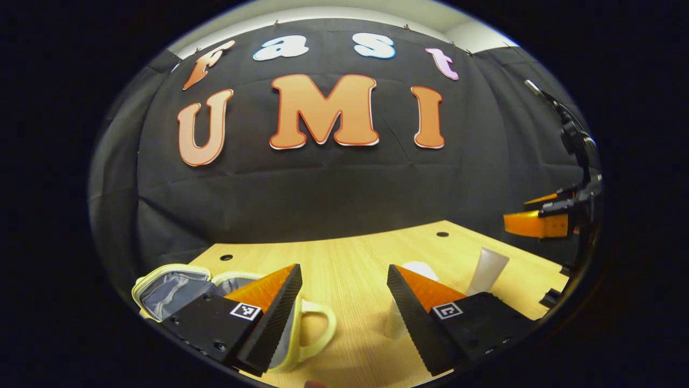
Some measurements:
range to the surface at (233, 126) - 18 inches
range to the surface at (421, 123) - 23 inches
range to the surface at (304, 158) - 22 inches
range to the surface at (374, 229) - 27 inches
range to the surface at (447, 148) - 25 inches
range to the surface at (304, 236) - 25 inches
